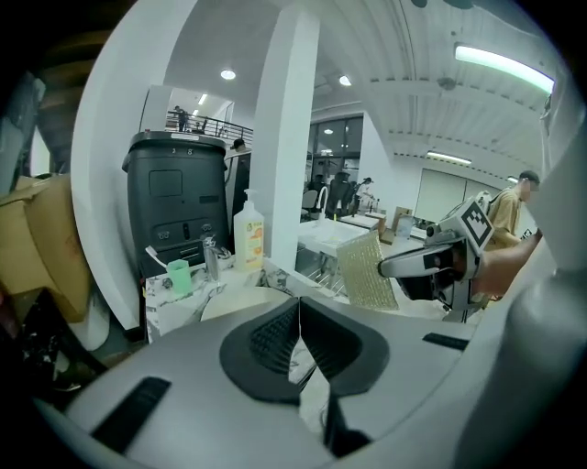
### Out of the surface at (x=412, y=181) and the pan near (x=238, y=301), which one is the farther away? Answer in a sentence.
In this photo, of the surface at (x=412, y=181) and the pan near (x=238, y=301), the more distant one is the surface at (x=412, y=181).

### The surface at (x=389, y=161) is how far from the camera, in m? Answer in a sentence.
Seen from the camera, the surface at (x=389, y=161) lies at a depth of 4.157 meters.

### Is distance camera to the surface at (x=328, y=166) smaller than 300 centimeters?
no

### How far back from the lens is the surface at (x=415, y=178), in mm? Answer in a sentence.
The z-distance from the camera to the surface at (x=415, y=178) is 3793 millimeters.

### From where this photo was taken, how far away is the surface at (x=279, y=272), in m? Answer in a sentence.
The camera is separated from the surface at (x=279, y=272) by 0.508 meters.

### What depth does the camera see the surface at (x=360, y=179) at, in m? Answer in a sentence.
From the lens, the surface at (x=360, y=179) is about 4.897 meters away.

